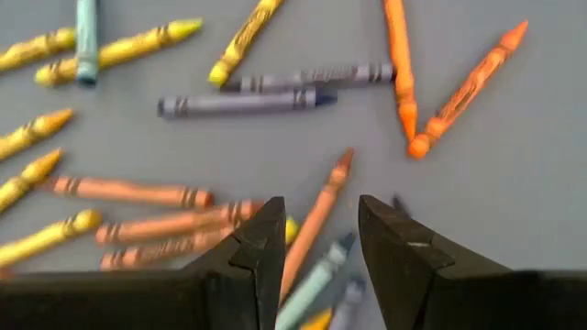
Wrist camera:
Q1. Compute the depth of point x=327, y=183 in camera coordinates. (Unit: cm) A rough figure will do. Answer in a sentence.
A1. As far as I can tell, point x=327, y=183 is 15 cm from the camera.

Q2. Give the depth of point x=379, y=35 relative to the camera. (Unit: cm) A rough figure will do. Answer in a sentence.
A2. The camera depth at point x=379, y=35 is 16 cm.

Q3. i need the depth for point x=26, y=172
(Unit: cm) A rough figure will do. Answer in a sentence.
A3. The camera is separated from point x=26, y=172 by 15 cm.

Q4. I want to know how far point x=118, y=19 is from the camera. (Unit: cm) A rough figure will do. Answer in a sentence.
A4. Measured from the camera, point x=118, y=19 is 17 cm away.

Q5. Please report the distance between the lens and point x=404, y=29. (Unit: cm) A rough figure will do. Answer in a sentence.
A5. Seen from the camera, point x=404, y=29 lies at a depth of 15 cm.

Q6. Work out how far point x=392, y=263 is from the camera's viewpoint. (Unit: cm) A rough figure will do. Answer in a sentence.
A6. Relative to the camera, point x=392, y=263 sits at a depth of 8 cm.

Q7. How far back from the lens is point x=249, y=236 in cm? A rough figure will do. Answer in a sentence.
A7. In camera coordinates, point x=249, y=236 has a depth of 7 cm.

